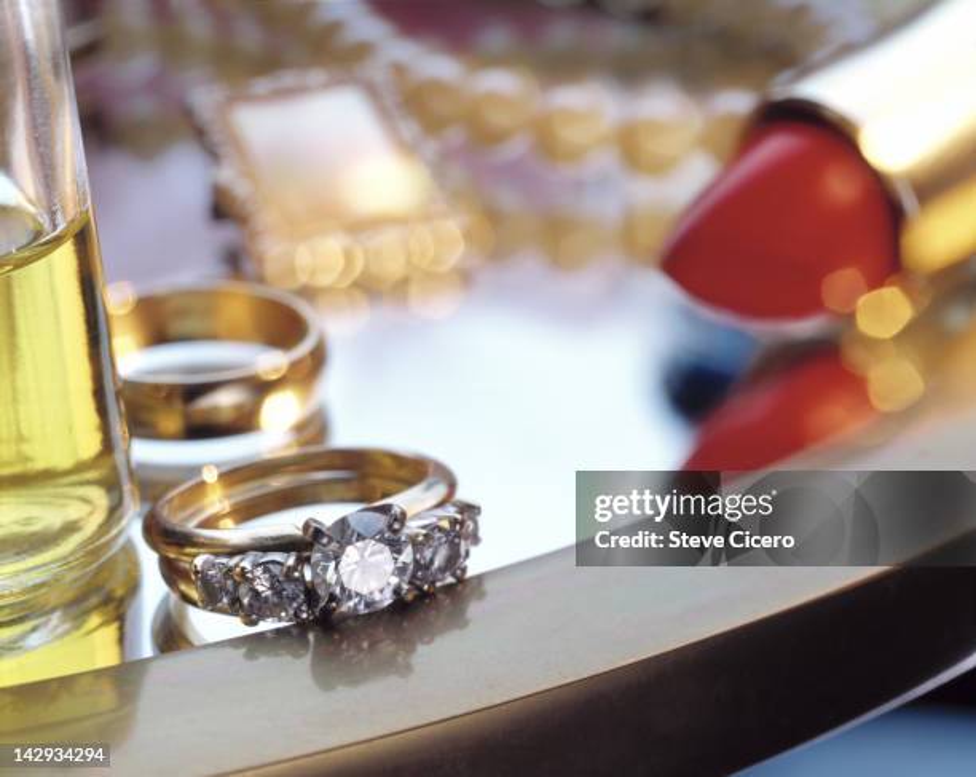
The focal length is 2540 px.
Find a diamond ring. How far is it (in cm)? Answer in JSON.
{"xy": [318, 551], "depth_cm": 15.0}
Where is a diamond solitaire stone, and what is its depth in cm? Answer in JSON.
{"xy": [362, 560], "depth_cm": 15.1}
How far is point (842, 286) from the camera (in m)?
0.184
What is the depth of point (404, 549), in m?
0.152
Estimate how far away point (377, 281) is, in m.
0.200
